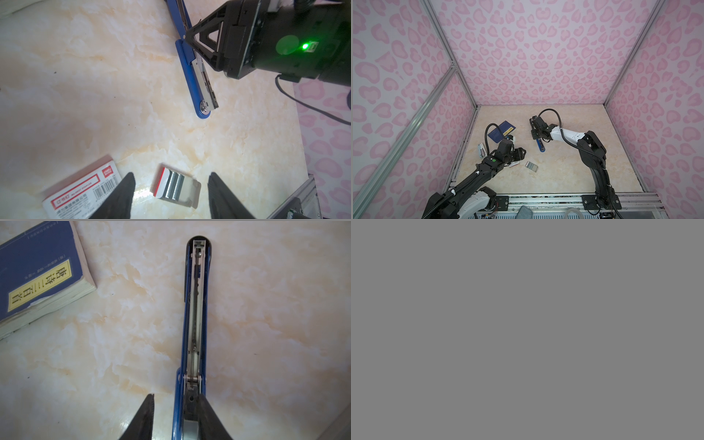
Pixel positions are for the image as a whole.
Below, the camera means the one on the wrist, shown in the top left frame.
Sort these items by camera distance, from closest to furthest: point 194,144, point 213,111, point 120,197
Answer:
point 120,197 < point 194,144 < point 213,111

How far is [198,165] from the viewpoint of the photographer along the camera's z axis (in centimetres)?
23.1

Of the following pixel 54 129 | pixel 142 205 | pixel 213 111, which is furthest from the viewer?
pixel 213 111

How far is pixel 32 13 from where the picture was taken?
0.140 metres

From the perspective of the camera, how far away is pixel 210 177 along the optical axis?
0.293 feet

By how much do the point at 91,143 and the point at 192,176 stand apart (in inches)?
6.72

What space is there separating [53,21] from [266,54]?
0.800 ft

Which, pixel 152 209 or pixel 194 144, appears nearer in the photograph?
pixel 152 209

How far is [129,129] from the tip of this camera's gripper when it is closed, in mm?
104

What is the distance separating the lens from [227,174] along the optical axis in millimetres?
268

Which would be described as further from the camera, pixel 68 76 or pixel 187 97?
pixel 187 97

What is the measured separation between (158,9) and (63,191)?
11.35 inches

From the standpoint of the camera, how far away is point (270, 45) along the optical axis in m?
0.118

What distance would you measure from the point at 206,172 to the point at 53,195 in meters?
0.223

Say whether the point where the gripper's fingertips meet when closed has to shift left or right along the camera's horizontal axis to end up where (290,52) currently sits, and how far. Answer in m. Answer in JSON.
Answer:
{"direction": "right", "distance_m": 0.108}

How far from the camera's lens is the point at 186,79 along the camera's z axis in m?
0.238

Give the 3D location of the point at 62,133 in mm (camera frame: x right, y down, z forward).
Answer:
(-123, 27, 140)

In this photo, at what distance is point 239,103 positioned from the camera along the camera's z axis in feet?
1.059

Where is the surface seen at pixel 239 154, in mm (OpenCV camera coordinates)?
(165, 103, 296)

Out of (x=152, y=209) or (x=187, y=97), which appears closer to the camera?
(x=152, y=209)

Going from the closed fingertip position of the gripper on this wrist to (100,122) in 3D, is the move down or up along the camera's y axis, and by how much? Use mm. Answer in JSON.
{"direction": "up", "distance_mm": 35}

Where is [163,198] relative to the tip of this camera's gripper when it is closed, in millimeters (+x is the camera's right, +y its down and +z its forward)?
(-11, 74, 89)

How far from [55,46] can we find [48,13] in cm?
3.9

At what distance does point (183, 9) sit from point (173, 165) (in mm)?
262

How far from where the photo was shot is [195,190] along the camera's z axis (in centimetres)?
21.5

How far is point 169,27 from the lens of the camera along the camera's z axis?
0.238 meters

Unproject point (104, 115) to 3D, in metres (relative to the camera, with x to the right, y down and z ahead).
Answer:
(-0.087, 0.008, 0.164)
